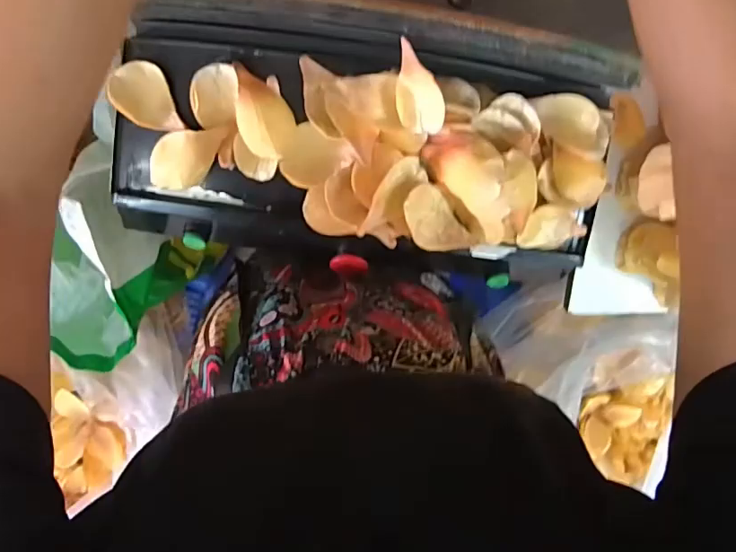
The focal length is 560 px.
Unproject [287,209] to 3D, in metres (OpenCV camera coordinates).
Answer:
(-0.081, -0.067, 0.553)

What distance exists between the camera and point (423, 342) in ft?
1.47

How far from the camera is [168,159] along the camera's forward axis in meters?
0.50

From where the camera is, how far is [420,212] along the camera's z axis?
51.3 cm

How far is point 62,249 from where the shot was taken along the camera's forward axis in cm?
60.0

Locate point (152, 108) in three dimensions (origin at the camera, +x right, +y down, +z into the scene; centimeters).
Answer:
(-20.6, -15.7, 48.4)

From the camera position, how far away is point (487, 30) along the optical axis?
409mm

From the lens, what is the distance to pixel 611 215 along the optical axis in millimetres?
608

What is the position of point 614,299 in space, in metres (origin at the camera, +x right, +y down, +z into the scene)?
(0.307, 0.036, 0.644)

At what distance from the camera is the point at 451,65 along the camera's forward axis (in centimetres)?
47.5

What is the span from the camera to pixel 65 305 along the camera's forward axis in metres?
0.61

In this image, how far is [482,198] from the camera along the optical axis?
487mm
